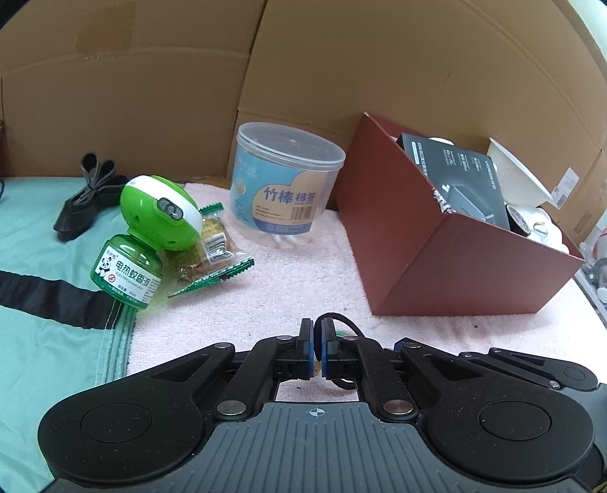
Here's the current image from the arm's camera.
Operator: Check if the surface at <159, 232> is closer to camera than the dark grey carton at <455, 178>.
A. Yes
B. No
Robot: A
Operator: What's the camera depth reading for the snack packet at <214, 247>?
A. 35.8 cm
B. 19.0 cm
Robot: B
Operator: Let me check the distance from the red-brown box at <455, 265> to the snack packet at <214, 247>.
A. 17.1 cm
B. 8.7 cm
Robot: A
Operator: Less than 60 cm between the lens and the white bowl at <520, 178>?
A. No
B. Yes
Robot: B
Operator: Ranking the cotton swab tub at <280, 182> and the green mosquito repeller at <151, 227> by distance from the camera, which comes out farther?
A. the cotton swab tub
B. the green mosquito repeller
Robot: A
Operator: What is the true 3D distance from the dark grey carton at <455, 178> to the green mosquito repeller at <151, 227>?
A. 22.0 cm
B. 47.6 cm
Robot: A
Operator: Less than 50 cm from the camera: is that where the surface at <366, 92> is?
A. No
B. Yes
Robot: B
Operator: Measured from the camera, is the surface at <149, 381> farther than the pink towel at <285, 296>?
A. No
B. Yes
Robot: A
